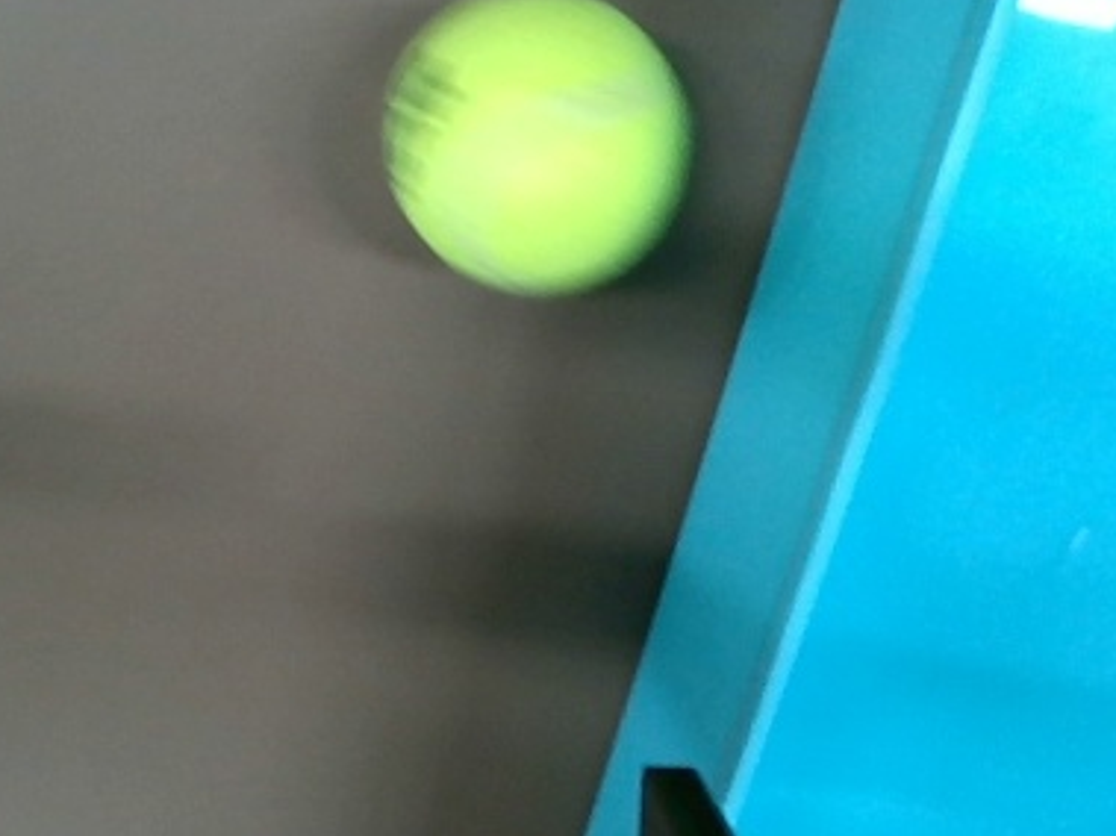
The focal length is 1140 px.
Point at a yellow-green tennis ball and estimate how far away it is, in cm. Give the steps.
Pixel: (537, 125)
Edges: (387, 138), (690, 138)
Size in the image = 690 - 387 = 303 px
Real size ~ 6.5 cm
Depth = focal length * real size / size in the image = 1140 * 6.5 / 303 = 24.5 cm
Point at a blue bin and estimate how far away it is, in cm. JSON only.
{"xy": [987, 646], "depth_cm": 32.7}
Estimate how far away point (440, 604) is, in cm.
32.5
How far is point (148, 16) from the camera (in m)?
0.28
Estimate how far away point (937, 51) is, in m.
0.21
